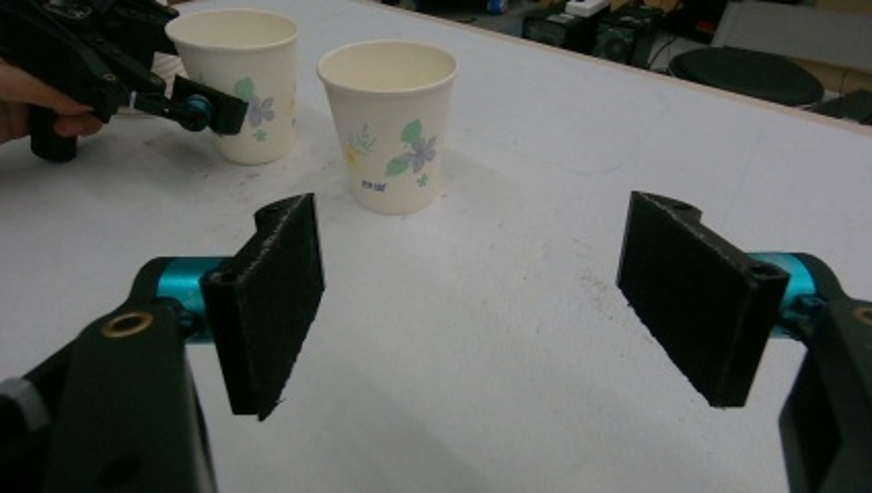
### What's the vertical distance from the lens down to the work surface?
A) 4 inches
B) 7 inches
B)

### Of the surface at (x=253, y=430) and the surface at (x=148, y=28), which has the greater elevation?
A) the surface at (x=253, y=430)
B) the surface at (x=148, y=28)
B)

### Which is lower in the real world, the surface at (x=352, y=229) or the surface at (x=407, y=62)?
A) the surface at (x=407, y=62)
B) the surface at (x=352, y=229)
B)

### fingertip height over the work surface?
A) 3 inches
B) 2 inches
A)

